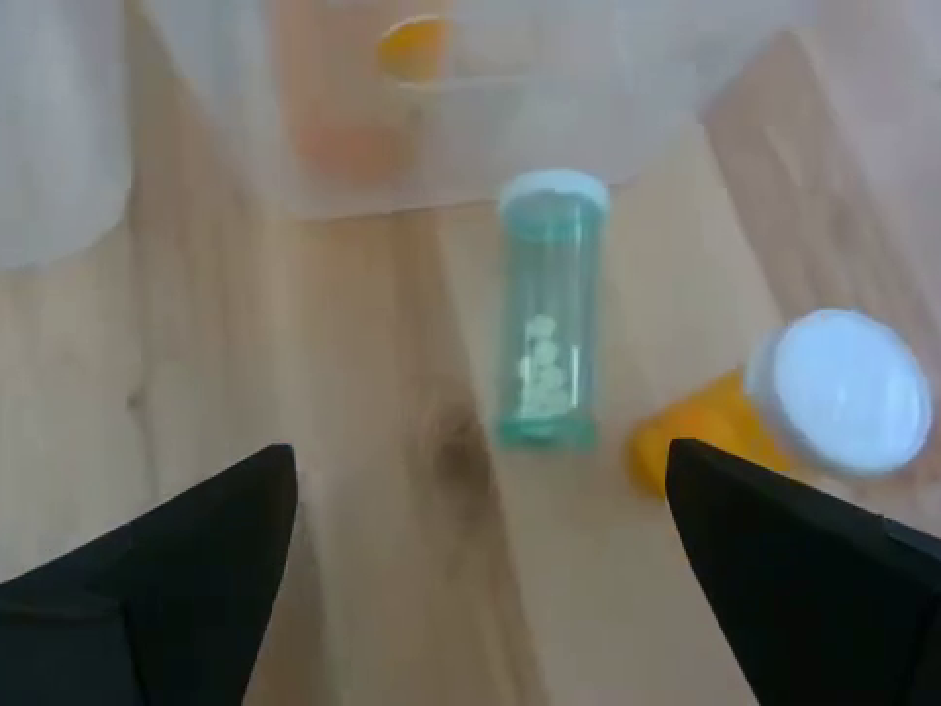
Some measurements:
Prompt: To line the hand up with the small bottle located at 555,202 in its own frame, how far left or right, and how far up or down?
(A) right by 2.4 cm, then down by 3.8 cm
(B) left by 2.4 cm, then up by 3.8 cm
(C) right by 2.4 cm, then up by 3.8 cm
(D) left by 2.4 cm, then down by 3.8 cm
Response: (C) right by 2.4 cm, then up by 3.8 cm

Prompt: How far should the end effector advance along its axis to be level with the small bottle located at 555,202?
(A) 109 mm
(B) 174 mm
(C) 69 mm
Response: (C) 69 mm

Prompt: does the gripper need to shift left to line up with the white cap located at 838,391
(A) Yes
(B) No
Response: (B) No

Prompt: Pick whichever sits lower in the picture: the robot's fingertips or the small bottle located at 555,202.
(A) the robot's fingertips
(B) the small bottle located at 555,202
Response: (A) the robot's fingertips

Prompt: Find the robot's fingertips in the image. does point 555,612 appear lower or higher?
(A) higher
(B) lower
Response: (B) lower

